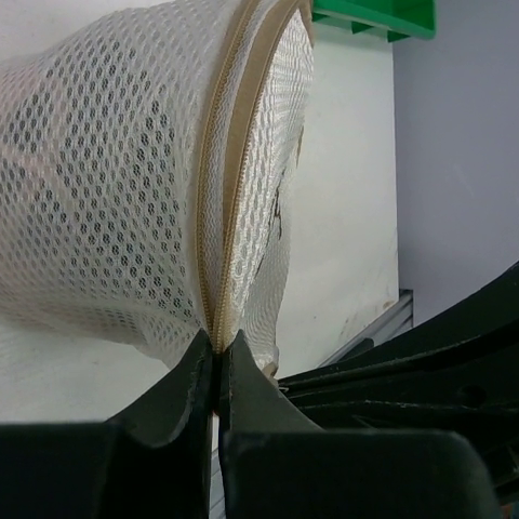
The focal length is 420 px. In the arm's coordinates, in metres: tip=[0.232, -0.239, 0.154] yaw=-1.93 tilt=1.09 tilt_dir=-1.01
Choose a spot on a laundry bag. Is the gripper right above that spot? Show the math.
Laundry bag: at (112, 167)
Spot straight below the gripper: (37, 294)
Offset right in the picture ≈ -0.029 m (measured in the arm's xy plane; from this camera angle, the point appears right of the landing spot)
Offset up in the picture ≈ 0.057 m
Picture right, in the arm's axes = (cos(yaw), sin(yaw)) = (cos(-1.93), sin(-1.93)) = (-0.352, -0.936)
Picture up, in the arm's axes = (-sin(yaw), cos(yaw)) = (0.936, -0.352)
Move = offset right × picture right + offset up × picture up = -0.029 × (-0.352, -0.936) + 0.057 × (0.936, -0.352) = (0.064, 0.007) m
Goal = tip + move = (0.232, -0.239) + (0.064, 0.007) = (0.296, -0.232) m
Distance to move = √(0.064² + 0.007²) = 0.064 m
Lined up (within 0.02 m)? 0.064 ≥ 0.02, so no
